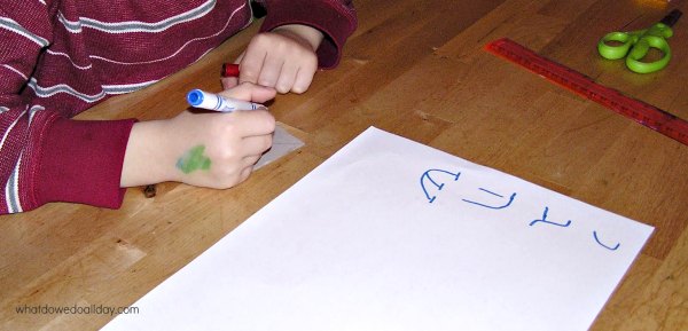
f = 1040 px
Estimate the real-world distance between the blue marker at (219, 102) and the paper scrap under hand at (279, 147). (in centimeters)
7.0
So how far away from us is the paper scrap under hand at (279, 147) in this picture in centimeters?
77.0
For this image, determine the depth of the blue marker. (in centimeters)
72.0
